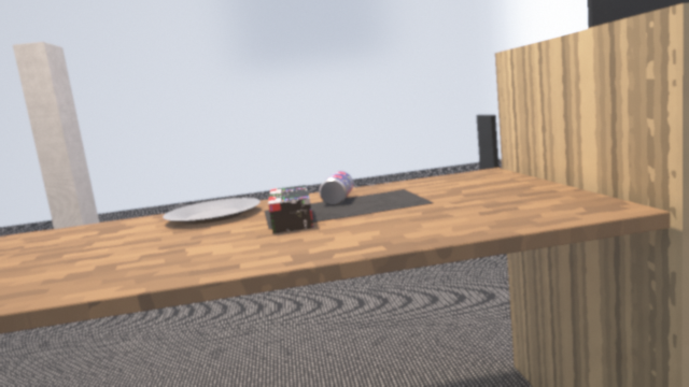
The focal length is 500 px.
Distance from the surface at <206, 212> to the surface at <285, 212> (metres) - 0.388 meters
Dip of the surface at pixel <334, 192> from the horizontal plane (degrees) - 90°
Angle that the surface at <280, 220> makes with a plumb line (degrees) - 0°
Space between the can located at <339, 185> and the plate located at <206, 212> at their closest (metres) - 0.155 meters
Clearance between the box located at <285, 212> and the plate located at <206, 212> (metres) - 0.060 meters
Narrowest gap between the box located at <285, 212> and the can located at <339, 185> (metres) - 0.036 meters
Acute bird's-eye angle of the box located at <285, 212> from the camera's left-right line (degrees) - 83°
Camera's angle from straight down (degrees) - 80°
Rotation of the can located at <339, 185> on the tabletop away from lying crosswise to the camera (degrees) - 80°
